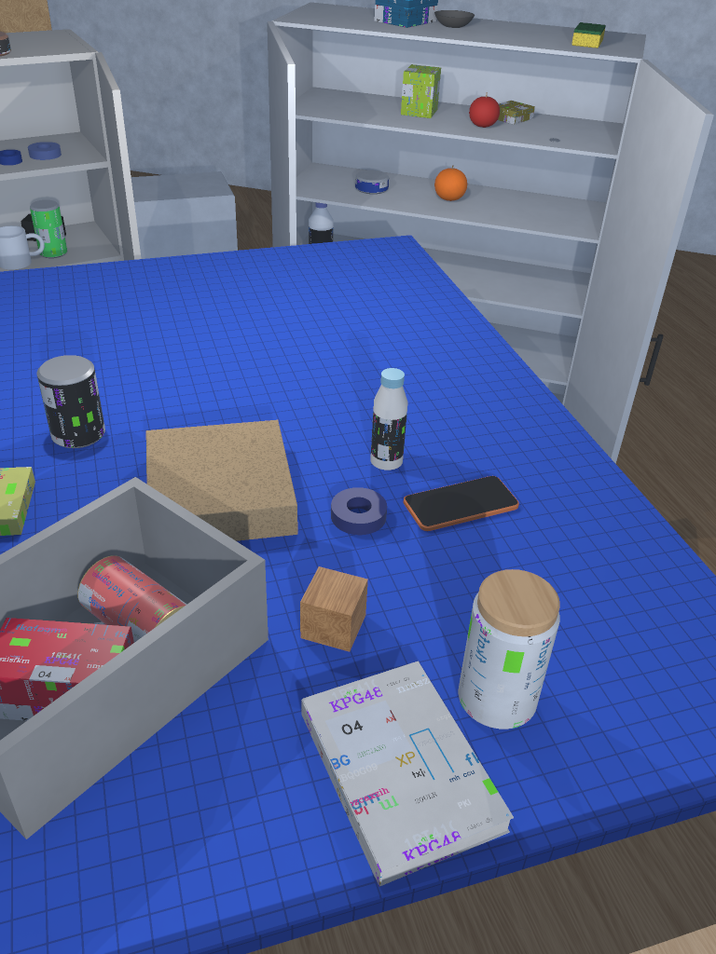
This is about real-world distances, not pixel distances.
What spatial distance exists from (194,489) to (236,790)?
1.279ft

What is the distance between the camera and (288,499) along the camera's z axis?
103.9 centimetres

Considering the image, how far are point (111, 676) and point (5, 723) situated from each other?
0.17 meters

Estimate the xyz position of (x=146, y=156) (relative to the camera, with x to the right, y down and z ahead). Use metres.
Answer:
(-0.954, -1.452, 3.856)

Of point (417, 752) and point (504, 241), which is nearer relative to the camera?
point (417, 752)

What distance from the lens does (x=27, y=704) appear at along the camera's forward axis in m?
0.81

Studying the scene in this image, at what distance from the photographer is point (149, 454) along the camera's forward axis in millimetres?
1101

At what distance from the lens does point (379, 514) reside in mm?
1069

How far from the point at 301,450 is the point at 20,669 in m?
0.52

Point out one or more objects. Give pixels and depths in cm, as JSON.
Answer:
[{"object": "phone", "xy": [460, 503], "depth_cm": 110.9}, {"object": "bottle", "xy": [389, 421], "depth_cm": 112.3}]

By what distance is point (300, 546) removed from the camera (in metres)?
1.05

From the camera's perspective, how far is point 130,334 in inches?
56.73

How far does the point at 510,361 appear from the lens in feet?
4.66

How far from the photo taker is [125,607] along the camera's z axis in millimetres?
872

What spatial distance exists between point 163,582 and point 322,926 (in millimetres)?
420

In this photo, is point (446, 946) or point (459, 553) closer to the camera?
point (459, 553)

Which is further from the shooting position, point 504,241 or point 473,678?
point 504,241

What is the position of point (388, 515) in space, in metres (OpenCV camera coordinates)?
(0.039, 0.050, 1.097)
